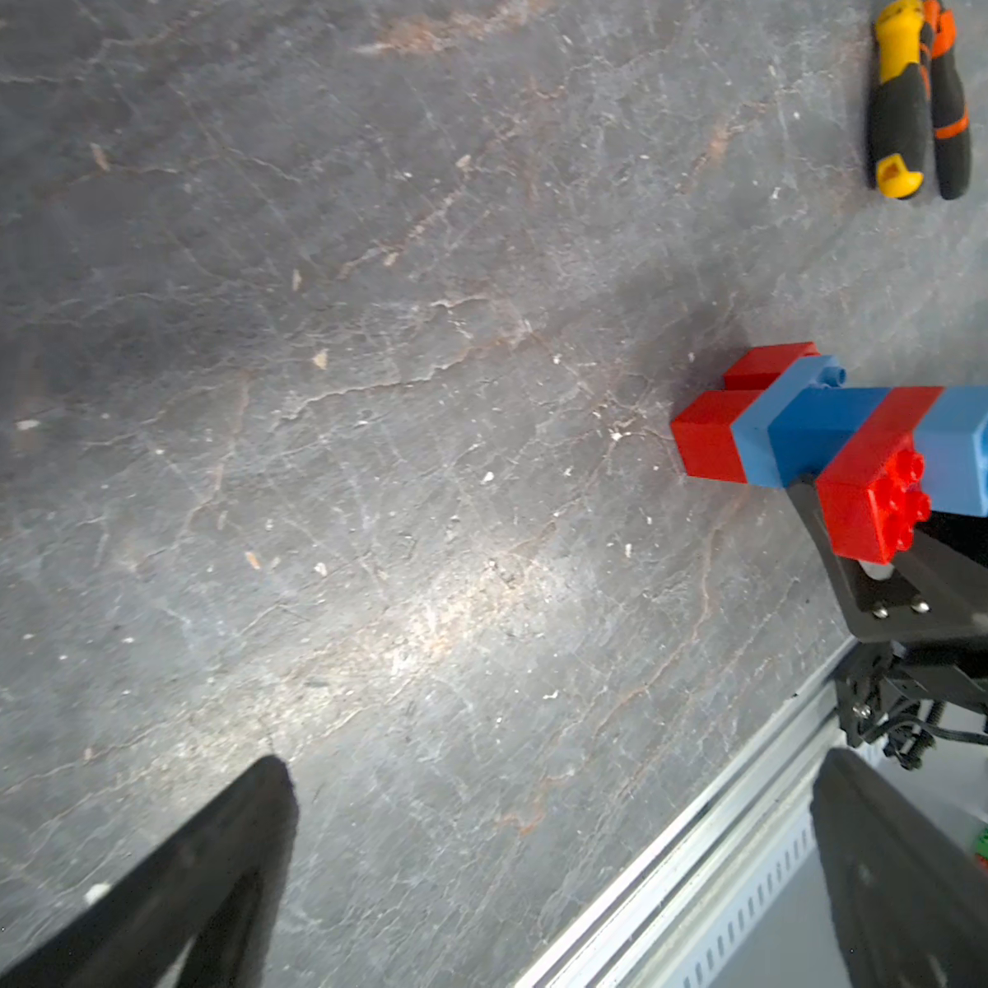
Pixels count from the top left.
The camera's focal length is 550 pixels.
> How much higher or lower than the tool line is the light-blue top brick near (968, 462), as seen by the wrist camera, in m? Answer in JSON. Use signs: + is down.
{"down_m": -0.007}
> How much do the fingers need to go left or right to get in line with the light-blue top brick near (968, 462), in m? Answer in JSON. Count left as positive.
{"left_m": -0.145}
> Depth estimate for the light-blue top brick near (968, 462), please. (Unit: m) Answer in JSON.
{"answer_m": 0.190}
